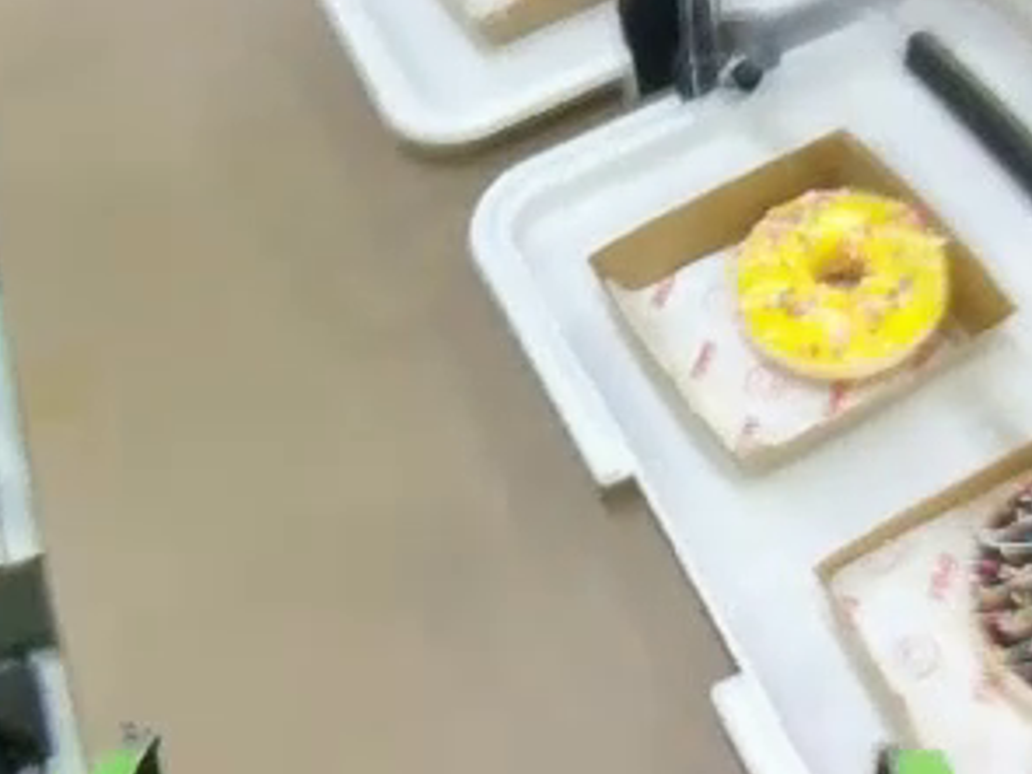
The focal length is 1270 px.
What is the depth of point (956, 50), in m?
0.371
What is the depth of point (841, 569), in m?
0.470
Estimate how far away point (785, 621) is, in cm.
47.6
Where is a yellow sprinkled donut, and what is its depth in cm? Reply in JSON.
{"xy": [844, 271], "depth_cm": 54.1}
